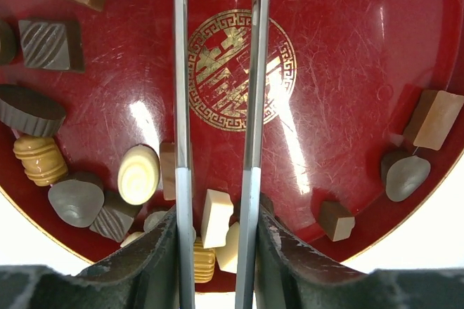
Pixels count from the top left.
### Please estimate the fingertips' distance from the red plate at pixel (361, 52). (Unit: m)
0.130 m.

